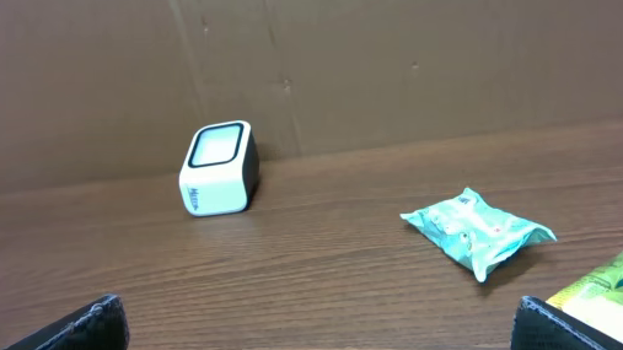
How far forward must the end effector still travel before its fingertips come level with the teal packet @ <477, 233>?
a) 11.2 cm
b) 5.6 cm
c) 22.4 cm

c

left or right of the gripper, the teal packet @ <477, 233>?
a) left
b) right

b

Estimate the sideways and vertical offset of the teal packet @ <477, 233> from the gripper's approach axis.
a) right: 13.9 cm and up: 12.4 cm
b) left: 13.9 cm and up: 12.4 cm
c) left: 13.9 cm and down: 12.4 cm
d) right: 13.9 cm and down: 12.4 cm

d

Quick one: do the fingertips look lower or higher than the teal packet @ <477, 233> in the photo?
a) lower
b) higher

a

